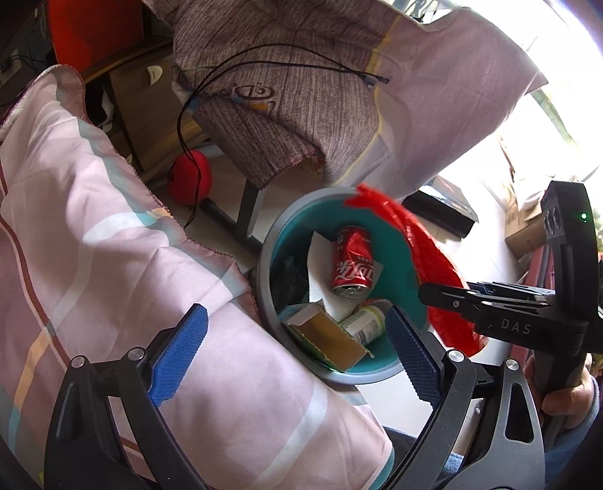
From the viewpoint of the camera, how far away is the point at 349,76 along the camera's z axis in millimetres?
306

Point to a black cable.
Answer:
[179,124]

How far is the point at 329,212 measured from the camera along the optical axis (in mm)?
309

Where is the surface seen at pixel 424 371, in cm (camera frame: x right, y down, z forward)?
(4.8, 4.7, 6.6)

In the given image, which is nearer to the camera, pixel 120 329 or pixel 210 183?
pixel 120 329

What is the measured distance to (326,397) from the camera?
0.140 metres

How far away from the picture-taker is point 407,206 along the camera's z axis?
91.9 cm

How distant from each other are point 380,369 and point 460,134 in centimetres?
45.4

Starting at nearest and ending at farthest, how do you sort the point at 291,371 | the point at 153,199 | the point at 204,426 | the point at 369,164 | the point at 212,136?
the point at 204,426
the point at 291,371
the point at 153,199
the point at 212,136
the point at 369,164

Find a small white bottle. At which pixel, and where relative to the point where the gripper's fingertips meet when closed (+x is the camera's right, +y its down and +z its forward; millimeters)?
(368, 322), offset (102, 74, 167)

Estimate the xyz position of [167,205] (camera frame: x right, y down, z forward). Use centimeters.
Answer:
(-40.6, -12.7, 65.6)

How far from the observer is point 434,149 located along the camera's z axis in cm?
40.2

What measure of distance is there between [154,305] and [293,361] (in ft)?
0.337

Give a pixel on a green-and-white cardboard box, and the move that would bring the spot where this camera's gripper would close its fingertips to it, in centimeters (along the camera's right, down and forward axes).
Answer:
[328,339], offset (2.8, 4.3, 4.7)

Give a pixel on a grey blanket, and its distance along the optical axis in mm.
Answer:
[283, 94], 265 mm

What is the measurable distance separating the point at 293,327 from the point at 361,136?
28.2 cm

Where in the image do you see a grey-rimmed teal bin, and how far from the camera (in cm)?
(265,271), 22.2 cm

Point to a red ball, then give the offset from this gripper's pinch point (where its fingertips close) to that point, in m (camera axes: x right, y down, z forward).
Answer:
[189, 177], offset (-0.293, -0.221, 0.447)

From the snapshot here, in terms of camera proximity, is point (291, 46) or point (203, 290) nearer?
point (203, 290)

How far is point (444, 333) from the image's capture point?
154 millimetres

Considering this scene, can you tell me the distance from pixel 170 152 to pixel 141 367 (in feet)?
2.118

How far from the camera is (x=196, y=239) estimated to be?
640 mm

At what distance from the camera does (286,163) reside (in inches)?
10.92
